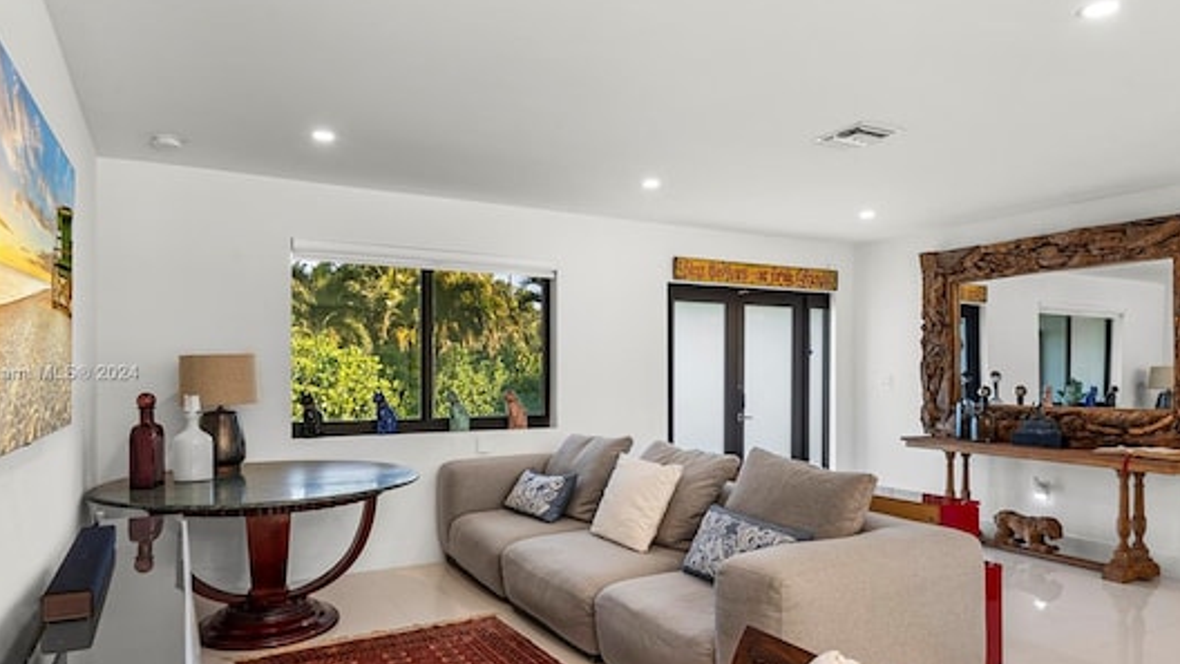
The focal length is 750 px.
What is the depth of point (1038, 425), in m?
5.109
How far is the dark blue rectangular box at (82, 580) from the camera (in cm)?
178.8
